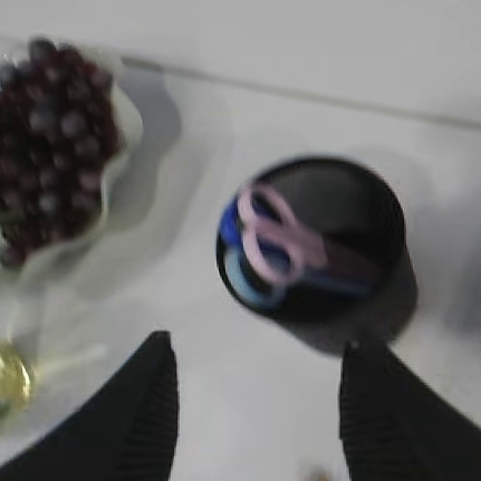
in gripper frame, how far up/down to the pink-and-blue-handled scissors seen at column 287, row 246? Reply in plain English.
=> The up/down offset of the pink-and-blue-handled scissors seen at column 287, row 246 from the tool axis, in gripper coordinates, is 3.5 cm down.
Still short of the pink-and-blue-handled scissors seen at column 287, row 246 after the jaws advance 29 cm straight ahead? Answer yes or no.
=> no
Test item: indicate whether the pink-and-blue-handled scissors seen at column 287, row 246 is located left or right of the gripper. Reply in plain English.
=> In the photo, the pink-and-blue-handled scissors seen at column 287, row 246 are found to the right of the gripper.
